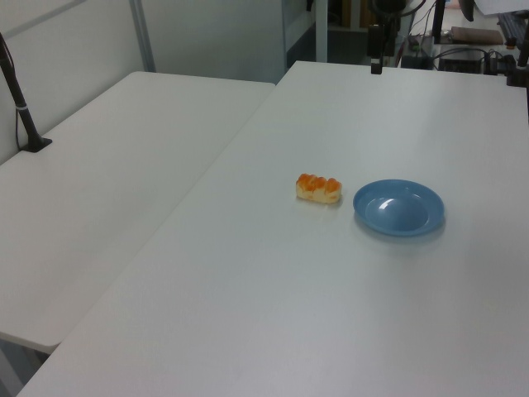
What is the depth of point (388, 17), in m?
0.963
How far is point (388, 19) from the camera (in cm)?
97.1
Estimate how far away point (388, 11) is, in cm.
94.5
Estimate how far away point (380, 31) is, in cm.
93.9
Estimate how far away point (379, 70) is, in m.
1.006
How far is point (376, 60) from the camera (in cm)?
99.6
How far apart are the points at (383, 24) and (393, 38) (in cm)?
10.3
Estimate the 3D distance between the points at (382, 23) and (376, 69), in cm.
8.7
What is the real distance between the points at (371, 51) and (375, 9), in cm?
7.7
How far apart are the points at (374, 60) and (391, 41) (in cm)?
10.0
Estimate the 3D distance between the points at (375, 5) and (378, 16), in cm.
2.2
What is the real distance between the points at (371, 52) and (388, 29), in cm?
5.8
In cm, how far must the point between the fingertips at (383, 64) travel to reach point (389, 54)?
4.3
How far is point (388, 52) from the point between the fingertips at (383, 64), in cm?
4.4
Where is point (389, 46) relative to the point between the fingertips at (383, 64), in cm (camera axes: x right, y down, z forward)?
1.8, -4.1, 1.7
